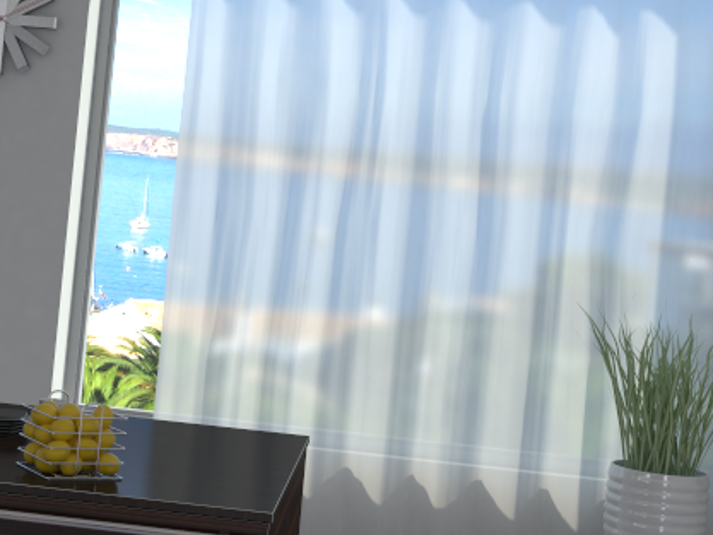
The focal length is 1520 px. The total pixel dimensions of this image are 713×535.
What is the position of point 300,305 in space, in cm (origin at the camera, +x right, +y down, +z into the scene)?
(-25, 16, 673)

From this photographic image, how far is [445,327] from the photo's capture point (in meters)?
6.67

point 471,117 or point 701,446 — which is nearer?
point 701,446

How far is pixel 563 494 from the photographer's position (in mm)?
6662

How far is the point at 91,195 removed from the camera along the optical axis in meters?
6.89

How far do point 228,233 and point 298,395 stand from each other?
2.55 ft

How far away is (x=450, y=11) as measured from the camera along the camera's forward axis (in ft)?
21.9

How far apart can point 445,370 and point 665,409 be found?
1002 mm

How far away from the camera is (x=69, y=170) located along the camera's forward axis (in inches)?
262

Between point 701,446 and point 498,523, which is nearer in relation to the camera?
point 701,446

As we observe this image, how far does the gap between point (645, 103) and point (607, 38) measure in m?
0.33

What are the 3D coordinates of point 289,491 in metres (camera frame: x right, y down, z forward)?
(-0.17, 0.57, 3.89)

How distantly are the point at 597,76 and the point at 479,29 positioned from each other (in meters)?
0.55

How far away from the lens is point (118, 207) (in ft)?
22.7

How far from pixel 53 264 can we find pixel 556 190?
223 cm

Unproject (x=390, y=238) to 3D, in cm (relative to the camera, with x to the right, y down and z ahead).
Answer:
(15, -13, 666)

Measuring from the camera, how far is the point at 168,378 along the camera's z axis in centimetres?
675

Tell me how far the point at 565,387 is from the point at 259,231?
149cm

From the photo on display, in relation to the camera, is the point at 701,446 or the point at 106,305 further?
the point at 106,305

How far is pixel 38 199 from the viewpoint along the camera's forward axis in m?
6.65

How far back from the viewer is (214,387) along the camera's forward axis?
6720mm
